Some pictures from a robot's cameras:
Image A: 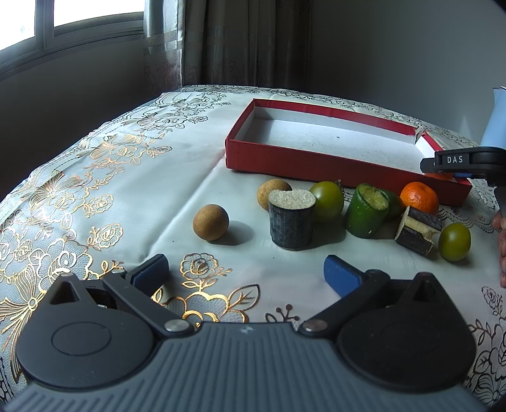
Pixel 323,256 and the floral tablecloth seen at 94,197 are 22.3 centimetres apart.
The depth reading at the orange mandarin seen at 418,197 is 18.0 centimetres.
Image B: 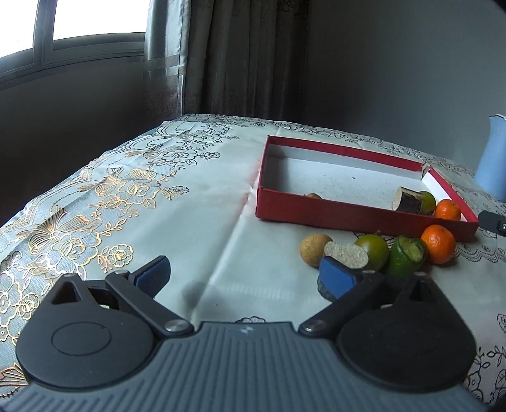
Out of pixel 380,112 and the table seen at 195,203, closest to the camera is the table seen at 195,203.
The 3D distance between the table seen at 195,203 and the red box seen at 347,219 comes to 16.1 centimetres.
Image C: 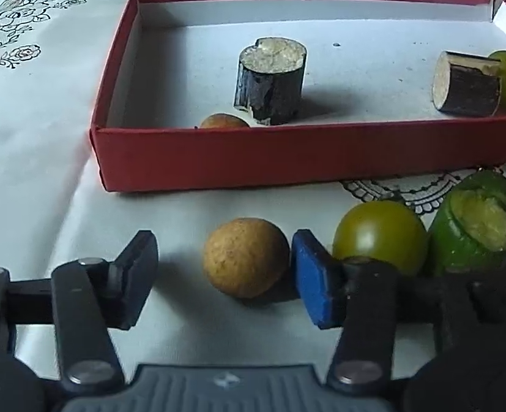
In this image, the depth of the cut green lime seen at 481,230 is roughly 14.1 centimetres.
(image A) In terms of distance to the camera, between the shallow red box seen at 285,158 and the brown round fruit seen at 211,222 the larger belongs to the shallow red box.
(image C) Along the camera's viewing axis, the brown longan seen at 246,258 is 14.6 centimetres out.
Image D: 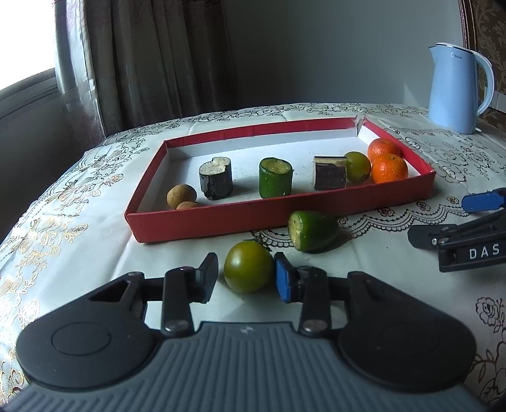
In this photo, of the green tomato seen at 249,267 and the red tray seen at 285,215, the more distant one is the red tray.
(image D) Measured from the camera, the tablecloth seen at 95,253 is 19.4 centimetres away.
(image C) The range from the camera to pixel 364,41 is 30.4 centimetres.
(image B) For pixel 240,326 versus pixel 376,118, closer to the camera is pixel 240,326.
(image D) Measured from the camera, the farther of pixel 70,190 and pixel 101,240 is pixel 70,190.
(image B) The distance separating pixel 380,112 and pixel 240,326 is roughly 132.4 centimetres.
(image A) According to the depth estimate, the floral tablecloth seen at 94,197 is 20.8 centimetres from the camera.
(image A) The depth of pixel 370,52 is 92.7 centimetres.
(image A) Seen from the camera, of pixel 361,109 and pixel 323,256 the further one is pixel 361,109.
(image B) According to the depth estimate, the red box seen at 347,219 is 21.9 centimetres from the camera.
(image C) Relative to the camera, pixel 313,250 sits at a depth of 12.5 centimetres.
